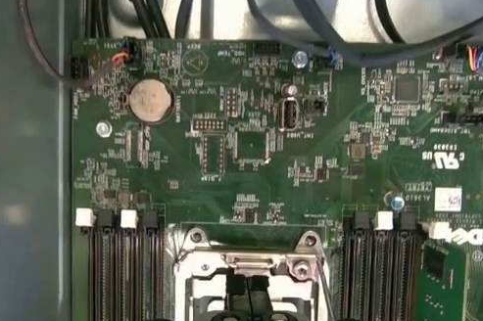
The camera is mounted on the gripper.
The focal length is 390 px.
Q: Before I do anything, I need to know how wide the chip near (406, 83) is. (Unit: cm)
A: Roughly 1.2 cm.
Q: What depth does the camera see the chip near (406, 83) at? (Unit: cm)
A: 18.5 cm.
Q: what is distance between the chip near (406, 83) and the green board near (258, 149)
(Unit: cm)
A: They're about 7.7 cm apart.
